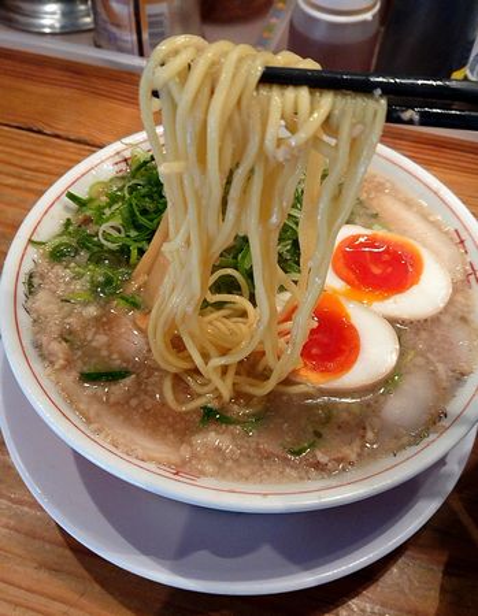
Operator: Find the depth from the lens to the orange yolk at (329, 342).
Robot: 40.2 centimeters
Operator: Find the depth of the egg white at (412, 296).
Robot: 42.0 centimeters
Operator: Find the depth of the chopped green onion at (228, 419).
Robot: 38.1 centimeters
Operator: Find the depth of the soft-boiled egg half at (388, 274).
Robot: 42.7 centimeters
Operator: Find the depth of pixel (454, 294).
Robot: 42.5 centimeters
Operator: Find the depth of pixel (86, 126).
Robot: 55.0 centimeters
